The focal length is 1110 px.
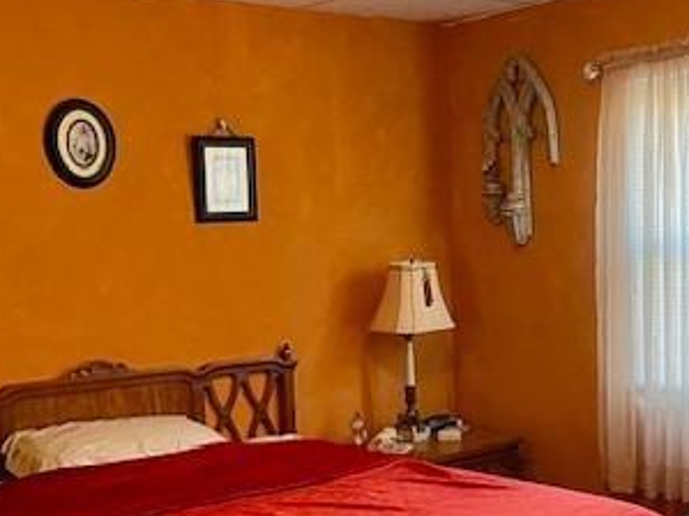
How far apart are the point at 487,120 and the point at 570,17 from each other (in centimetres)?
56

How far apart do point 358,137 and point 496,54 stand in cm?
66

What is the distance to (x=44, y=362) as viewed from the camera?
3.78m

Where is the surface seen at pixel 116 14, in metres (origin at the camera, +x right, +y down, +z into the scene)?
(-0.78, -0.83, 3.99)

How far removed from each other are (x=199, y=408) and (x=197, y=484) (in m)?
0.85

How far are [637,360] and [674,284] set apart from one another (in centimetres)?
33

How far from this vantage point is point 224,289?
13.8ft

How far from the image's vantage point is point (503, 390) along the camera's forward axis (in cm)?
464

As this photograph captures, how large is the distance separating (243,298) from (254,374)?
293mm

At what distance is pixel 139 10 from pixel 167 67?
212 mm

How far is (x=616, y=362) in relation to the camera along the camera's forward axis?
4036 mm

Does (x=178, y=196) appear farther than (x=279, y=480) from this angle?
Yes

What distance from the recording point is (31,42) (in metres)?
3.81

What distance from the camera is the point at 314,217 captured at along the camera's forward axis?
4470mm

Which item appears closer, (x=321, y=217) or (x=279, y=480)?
(x=279, y=480)

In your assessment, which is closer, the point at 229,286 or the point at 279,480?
the point at 279,480

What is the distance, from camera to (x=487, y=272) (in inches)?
185

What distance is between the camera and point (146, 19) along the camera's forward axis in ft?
13.3

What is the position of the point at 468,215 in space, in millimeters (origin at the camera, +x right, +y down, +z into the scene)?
(537, -182, 4779)

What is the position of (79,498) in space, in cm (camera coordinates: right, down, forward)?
(-73, 67, 309)

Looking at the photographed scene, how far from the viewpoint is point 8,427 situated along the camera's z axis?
3.66 m
